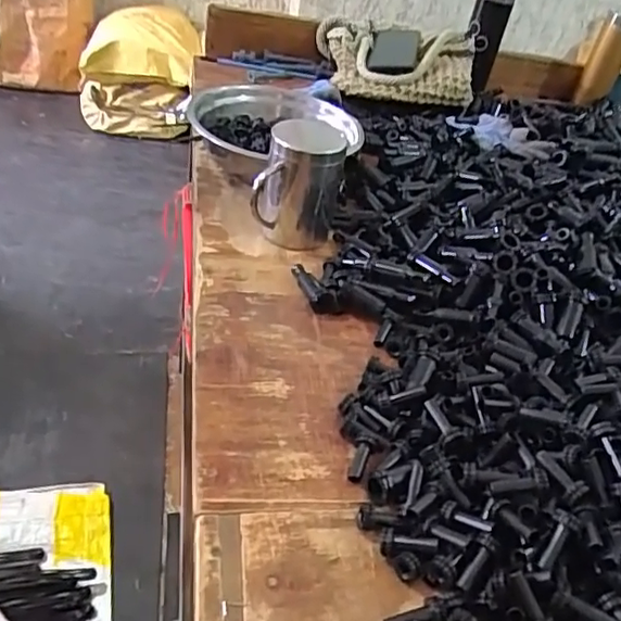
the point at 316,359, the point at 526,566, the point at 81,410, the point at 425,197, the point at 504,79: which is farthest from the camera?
the point at 81,410

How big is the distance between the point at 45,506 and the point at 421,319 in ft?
2.929

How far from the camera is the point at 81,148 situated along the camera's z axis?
2.273 m

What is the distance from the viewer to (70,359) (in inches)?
59.09

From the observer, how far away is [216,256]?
2.148 ft

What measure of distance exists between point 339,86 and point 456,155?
238 millimetres

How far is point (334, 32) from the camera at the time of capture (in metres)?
1.062

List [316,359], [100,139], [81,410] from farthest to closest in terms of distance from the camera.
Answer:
[100,139] > [81,410] > [316,359]

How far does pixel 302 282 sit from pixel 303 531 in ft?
0.875

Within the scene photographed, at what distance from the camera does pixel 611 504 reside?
410 mm

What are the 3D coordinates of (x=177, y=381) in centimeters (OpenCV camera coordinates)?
(-30.8, 16.4, 147.8)

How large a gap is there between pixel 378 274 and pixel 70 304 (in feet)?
3.960

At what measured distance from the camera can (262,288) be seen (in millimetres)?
628

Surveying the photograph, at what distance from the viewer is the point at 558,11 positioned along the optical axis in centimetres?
249.2

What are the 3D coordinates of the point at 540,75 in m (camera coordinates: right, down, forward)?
(0.435, -0.445, 1.172)

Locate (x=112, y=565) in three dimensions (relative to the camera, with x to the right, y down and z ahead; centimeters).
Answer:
(-34.7, 44.5, 113.3)

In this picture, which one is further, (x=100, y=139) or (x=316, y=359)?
(x=100, y=139)

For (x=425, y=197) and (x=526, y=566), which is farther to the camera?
(x=425, y=197)

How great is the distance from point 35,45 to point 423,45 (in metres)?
1.806

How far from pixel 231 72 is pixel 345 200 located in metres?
0.406

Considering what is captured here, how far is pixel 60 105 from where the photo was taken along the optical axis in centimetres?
229.3

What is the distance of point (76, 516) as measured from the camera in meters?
1.169

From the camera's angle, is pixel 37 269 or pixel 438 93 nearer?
pixel 438 93
